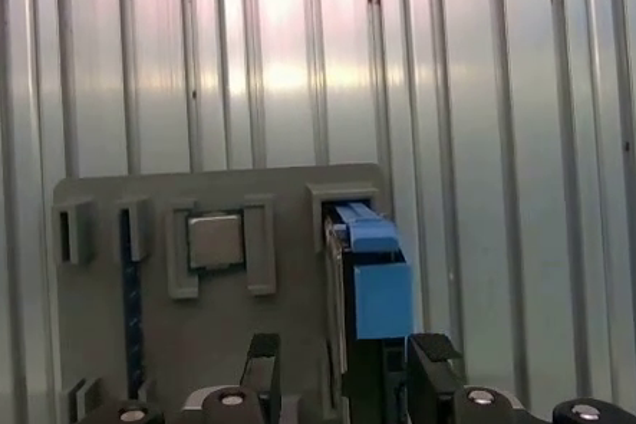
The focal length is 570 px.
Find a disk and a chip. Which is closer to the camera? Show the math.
Disk: at (371, 278), depth ≈ 20.4 cm
Chip: at (216, 242), depth ≈ 34.5 cm
Depths: 20.4 < 34.5
Answer: disk
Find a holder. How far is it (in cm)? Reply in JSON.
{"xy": [214, 364], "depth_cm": 35.1}
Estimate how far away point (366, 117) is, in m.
0.37
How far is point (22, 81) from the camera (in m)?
0.36
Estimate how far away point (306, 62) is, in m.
0.37
